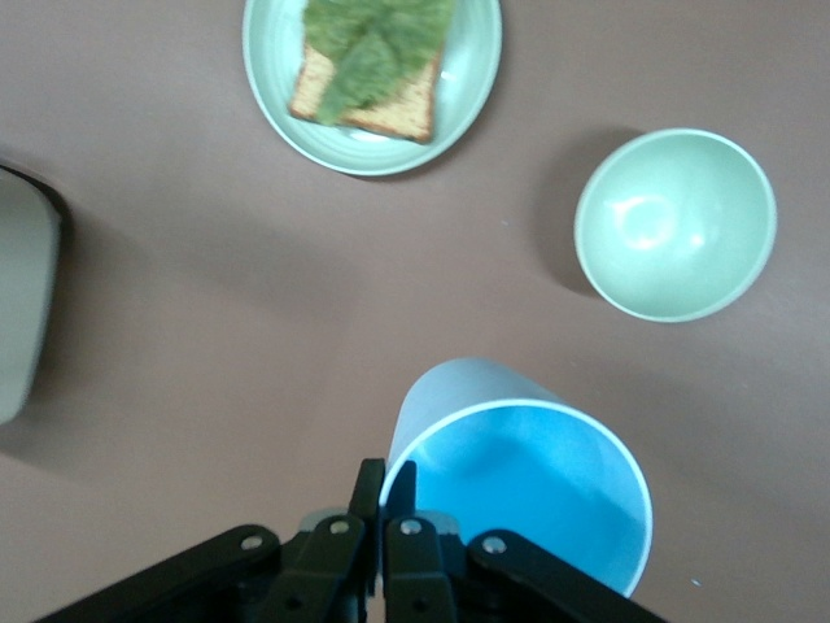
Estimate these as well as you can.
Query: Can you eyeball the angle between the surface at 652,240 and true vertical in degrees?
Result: 84
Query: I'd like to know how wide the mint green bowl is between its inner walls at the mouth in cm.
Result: 12.6
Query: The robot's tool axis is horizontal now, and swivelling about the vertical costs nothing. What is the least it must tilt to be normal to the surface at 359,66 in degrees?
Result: 84
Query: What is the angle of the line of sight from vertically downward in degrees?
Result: 13
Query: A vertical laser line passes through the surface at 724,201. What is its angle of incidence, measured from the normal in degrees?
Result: 56
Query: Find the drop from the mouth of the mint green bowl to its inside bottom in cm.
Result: 4.8
